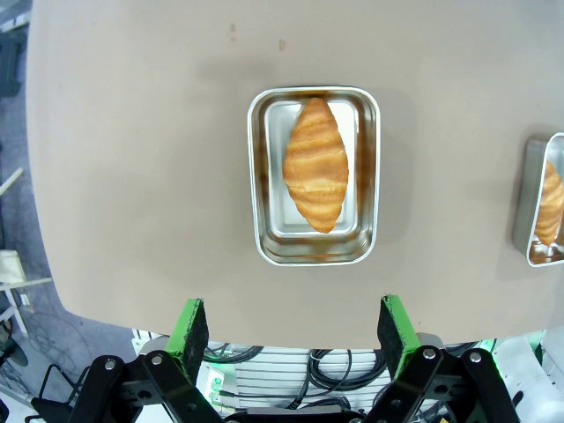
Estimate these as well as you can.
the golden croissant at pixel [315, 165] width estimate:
6.4 cm
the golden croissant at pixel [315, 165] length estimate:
12.4 cm
